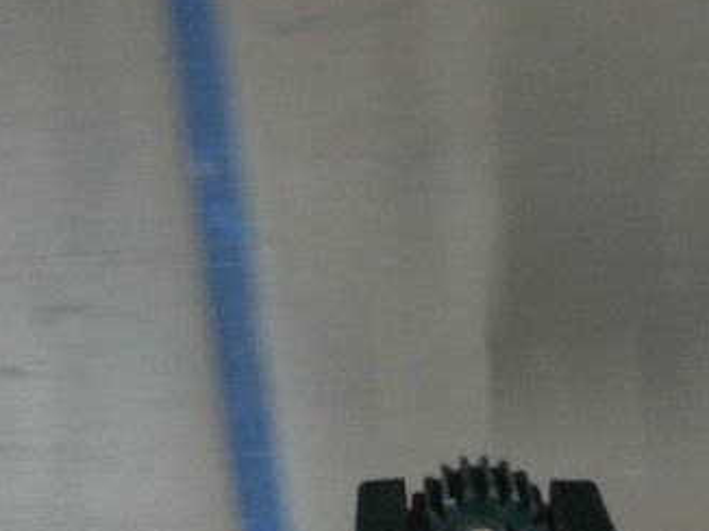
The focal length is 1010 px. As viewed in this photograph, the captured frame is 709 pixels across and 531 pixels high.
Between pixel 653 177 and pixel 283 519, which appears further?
pixel 283 519

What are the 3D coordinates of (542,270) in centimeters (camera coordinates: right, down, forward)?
(3.4, 0.1, 18.5)

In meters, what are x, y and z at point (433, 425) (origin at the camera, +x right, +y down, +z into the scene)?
(0.015, 0.030, 0.193)

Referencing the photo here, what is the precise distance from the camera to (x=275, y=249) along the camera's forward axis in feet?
0.62

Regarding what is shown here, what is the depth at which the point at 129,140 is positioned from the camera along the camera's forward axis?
7.30 inches

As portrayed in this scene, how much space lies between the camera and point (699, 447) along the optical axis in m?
0.19

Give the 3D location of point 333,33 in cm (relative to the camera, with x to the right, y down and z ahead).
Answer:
(-0.4, -4.1, 17.8)

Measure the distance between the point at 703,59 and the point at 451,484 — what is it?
8.7 centimetres

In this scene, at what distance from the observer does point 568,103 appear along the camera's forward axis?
6.98 inches

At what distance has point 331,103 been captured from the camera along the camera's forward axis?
0.593 feet

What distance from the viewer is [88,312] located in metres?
0.19

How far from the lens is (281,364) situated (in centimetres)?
19.3

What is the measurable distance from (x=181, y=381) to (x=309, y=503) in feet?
0.11

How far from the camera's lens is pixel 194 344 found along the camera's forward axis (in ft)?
0.64

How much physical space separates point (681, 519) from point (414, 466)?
0.05 meters

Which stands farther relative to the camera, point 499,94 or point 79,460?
point 79,460

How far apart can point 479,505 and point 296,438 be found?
61 millimetres

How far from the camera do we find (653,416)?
189 millimetres

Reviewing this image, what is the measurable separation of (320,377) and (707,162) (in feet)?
0.27

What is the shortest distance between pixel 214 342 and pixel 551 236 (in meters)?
0.07

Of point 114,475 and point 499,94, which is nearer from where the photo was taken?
point 499,94
